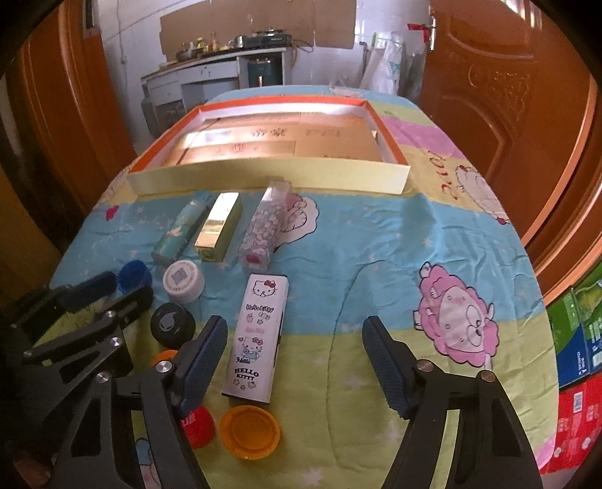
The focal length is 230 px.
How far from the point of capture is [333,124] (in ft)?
0.982

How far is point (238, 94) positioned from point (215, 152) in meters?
0.383

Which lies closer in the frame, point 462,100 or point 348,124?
point 348,124

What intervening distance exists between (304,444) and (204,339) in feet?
0.252

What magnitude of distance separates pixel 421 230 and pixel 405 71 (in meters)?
1.664

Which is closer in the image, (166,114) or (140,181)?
(140,181)

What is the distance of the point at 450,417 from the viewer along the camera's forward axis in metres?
0.092

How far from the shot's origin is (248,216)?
19.1 centimetres

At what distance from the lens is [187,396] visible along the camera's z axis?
0.205ft

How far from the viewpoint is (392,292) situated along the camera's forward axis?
0.477 ft

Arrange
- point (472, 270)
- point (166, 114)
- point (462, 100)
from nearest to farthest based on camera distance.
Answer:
point (472, 270), point (462, 100), point (166, 114)

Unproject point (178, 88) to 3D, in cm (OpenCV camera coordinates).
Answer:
(-93.6, -133.6, 128.8)

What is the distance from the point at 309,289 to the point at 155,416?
0.117 m

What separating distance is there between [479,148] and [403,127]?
410mm

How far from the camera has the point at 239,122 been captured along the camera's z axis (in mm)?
322

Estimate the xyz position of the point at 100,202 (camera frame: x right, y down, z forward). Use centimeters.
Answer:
(-26.5, -7.5, 22.3)

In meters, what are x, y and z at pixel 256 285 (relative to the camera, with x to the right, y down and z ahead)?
(-0.025, 0.017, 0.141)

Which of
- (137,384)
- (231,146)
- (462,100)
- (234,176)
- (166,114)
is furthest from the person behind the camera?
(166,114)

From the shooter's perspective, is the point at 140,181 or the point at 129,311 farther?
the point at 140,181

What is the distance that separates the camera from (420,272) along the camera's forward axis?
15.3 cm

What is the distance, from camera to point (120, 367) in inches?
2.96

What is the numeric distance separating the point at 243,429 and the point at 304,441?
32 millimetres

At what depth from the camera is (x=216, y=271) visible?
16.1 centimetres
